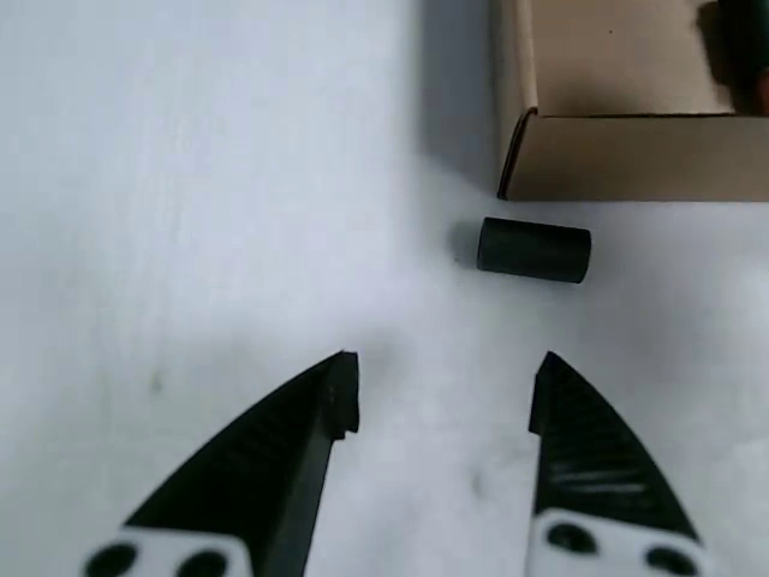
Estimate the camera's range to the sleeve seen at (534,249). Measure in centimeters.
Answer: 17.8 cm
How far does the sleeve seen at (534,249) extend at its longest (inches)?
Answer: 1.4 in
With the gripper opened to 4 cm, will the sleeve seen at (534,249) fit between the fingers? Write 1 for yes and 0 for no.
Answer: 1
